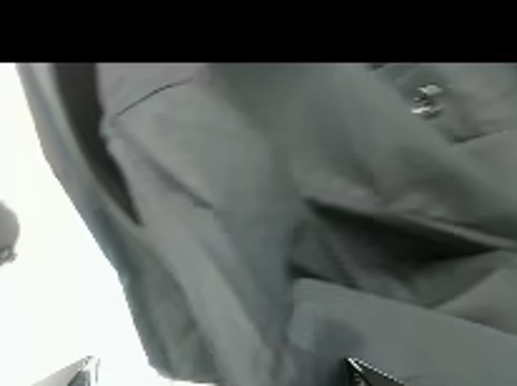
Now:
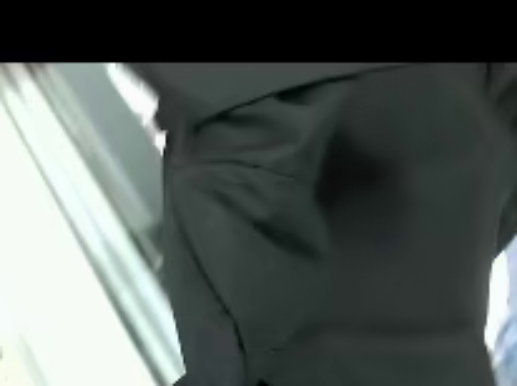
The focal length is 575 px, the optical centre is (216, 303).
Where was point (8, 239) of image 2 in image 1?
[68, 314]
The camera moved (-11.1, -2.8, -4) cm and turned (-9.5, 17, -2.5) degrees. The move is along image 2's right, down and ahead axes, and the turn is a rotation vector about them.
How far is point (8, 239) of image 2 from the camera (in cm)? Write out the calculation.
Same point in image 1: (68, 314)
Lens distortion: small
With the camera's turn undone = (68, 314) rotated by (9.5, -17, 2.5) degrees = (-137, 201)
Parallax in x = -137 - 8 = -145 px
Pixels from centre = -137 - 216 = -353 px
Depth = (focal length * move right - pixels from centre * move ahead) / parallax = (575 * (-11.1) - (-353) * (-4)) / (-145) = (-6382.5 - 1412) / (-145) = -7794.5 / (-145) = 53.8 cm
